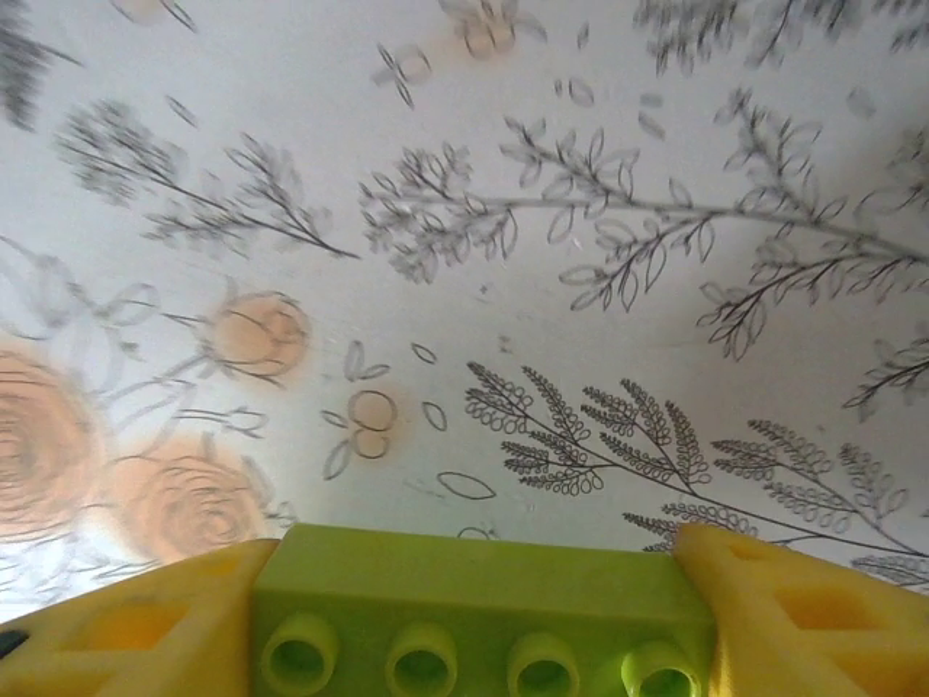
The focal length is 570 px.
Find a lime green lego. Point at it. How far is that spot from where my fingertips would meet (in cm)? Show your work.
Where the fingertips would meet: at (475, 564), depth ~ 9.3 cm
Lime green lego: at (363, 613), depth ~ 7.4 cm
Forward = object depth - fingertip depth = 7.4 - 9.3 = -1.9 cm
Right of the fingertips ~ -1.5 cm
Down from the fingertips ~ -0.1 cm
Straight-line distance = sqrt(forward**2 + right**2 + down**2) = sqrt((-1.9)**2 + (-1.5)**2 + (-0.1)**2) = 2.4 cm
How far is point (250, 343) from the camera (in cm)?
10.8
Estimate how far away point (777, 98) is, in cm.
10.1
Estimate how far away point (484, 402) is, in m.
0.11
